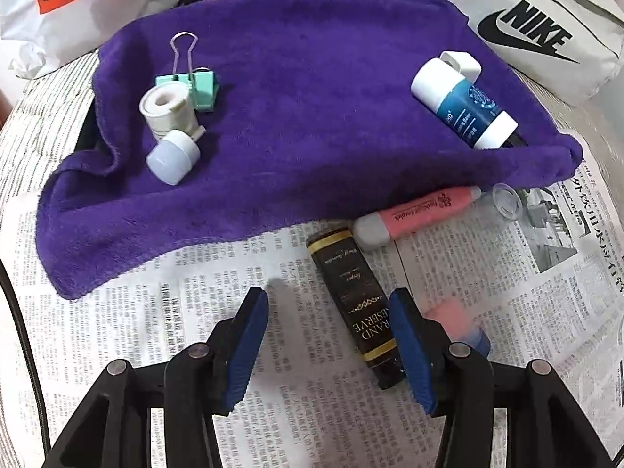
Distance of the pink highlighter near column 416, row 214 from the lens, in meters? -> From the viewpoint of this photo, the pink highlighter near column 416, row 214 is 0.14 m away.
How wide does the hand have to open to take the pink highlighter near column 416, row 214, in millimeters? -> To fit around the pink highlighter near column 416, row 214, the fingers should spread 15 mm.
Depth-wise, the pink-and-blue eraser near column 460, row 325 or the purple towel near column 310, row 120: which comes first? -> For the pink-and-blue eraser near column 460, row 325 versus the purple towel near column 310, row 120, closer to the camera is the pink-and-blue eraser.
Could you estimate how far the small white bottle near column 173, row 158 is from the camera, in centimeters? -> The distance between the lens and the small white bottle near column 173, row 158 is 13 cm.
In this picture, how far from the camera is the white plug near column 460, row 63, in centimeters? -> The distance from the camera to the white plug near column 460, row 63 is 19 cm.
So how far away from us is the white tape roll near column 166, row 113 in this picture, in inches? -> The z-distance from the camera to the white tape roll near column 166, row 113 is 5 in.
